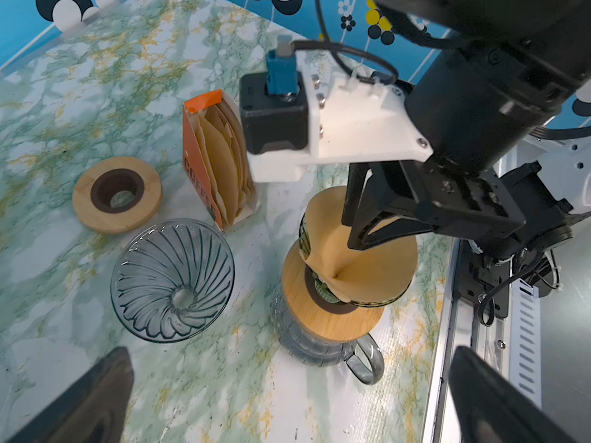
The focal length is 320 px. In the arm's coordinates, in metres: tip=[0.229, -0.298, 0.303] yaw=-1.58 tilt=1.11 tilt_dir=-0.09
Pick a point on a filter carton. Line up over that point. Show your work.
Filter carton: at (201, 181)
Spot straight below the gripper: (240, 412)
Offset right in the picture: about -0.067 m
Offset up in the picture: about 0.221 m
Picture right, in the arm's axes = (cos(yaw), sin(yaw)) = (cos(-1.58), sin(-1.58)) = (-0.009, -1.000)
Picture up, in the arm's axes = (-sin(yaw), cos(yaw)) = (1.000, -0.009)
Move = offset right * picture right + offset up * picture up = -0.067 * (-0.009, -1.000) + 0.221 * (1.000, -0.009) = (0.222, 0.065) m
New position = tip + move = (0.229, -0.298) + (0.222, 0.065) = (0.451, -0.233) m
Length of the move = sqrt(0.222^2 + 0.065^2) = 0.231 m
Lined up before the move (within 0.02 m)? 0.231 >= 0.02, so no
